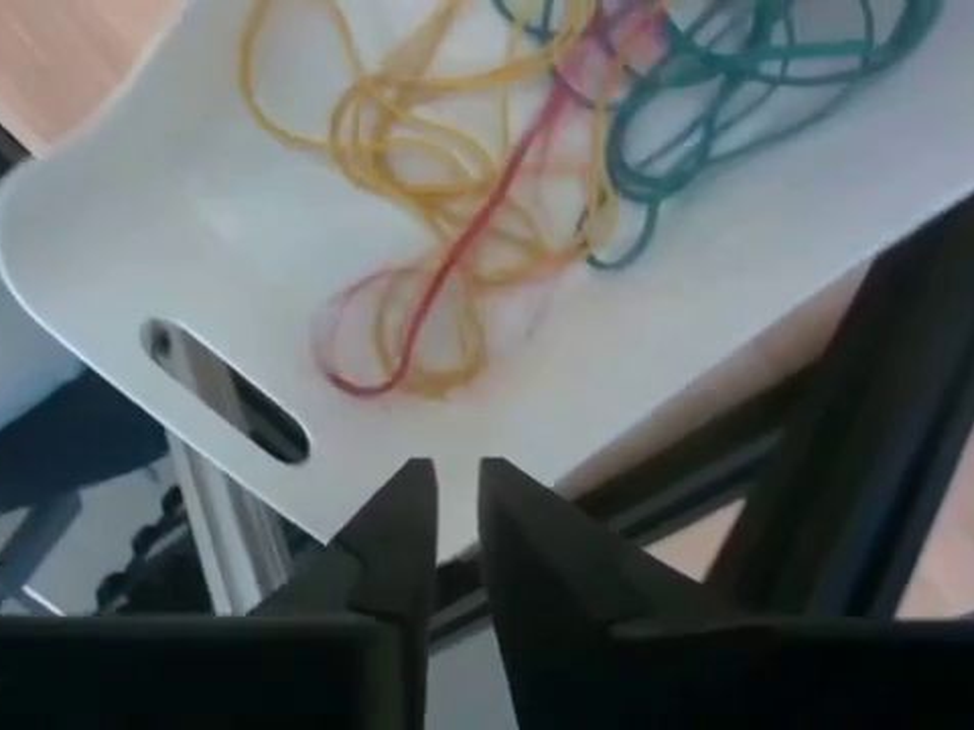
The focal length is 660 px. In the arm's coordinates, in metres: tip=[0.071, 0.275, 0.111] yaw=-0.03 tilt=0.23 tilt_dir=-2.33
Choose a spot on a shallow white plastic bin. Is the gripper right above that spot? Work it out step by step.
Shallow white plastic bin: pixel (181, 224)
Going straight down, the gripper lands at: (486, 242)
Error right in the picture: about -0.098 m
Error up in the picture: about 0.003 m
Picture right, in the arm's axes = (cos(yaw), sin(yaw)) = (cos(-0.03), sin(-0.03)) = (1.000, -0.030)
Picture up, in the arm's axes = (-sin(yaw), cos(yaw)) = (0.030, 1.000)
Move = error right * picture right + error up * picture up = -0.098 * (1.000, -0.030) + 0.003 * (0.030, 1.000) = (-0.098, 0.006) m
Goal = tip + move = (0.071, 0.275) + (-0.098, 0.006) = (-0.027, 0.281) m
Distance to move = sqrt((-0.098)^2 + 0.006^2) = 0.098 m
Lined up (within 0.02 m)? 0.098 >= 0.02, so no
